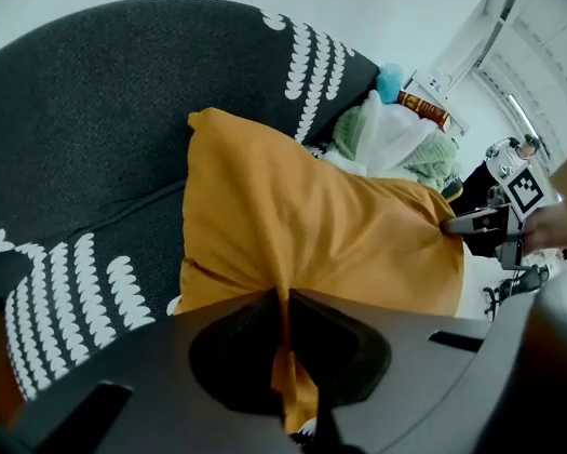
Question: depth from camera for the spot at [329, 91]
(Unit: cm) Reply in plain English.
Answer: In camera coordinates, the spot at [329, 91] has a depth of 31.7 cm.

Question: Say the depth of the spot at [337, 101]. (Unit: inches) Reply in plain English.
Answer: The distance from the camera to the spot at [337, 101] is 14.2 in.

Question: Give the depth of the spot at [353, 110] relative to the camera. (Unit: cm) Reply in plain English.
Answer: The range from the camera to the spot at [353, 110] is 40.6 cm.

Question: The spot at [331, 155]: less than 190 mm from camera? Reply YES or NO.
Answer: NO

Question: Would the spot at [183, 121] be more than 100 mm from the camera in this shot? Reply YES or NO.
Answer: YES

